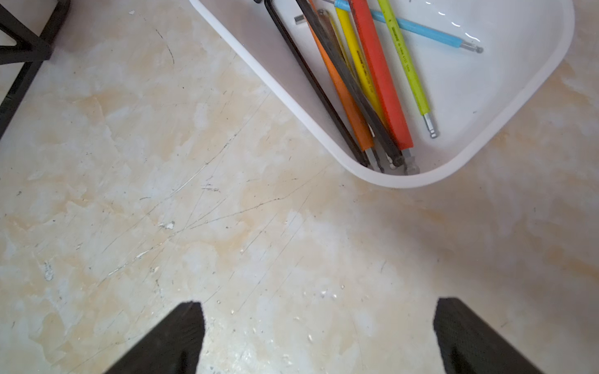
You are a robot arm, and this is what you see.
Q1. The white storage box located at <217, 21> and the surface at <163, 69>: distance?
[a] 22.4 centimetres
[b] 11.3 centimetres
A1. b

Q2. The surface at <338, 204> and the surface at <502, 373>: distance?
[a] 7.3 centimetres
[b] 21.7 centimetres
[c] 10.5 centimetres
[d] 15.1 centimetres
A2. d

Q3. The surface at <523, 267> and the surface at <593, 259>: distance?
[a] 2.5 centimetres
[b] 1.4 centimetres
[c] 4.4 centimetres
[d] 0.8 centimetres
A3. c

